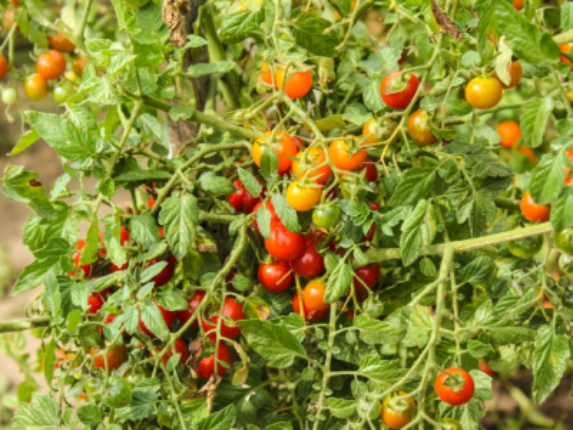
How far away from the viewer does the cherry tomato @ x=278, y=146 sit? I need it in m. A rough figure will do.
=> 0.62 m
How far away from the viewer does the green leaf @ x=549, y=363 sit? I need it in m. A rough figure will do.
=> 0.59 m
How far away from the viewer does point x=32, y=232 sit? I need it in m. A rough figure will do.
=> 0.64 m
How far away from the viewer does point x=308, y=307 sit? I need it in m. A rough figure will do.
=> 0.66 m
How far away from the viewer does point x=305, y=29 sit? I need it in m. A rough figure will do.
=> 0.63 m
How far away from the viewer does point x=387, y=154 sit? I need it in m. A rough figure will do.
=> 0.64 m
